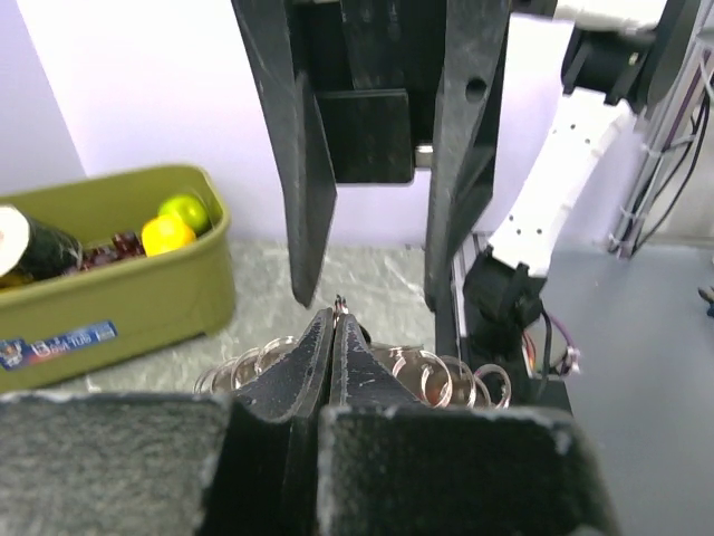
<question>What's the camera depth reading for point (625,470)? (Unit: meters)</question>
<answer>Somewhere near 0.452 m.</answer>
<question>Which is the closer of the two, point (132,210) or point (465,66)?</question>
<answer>Point (465,66) is nearer.</answer>
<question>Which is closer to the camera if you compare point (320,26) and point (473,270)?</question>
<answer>That's point (320,26).</answer>
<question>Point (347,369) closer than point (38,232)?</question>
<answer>Yep.</answer>
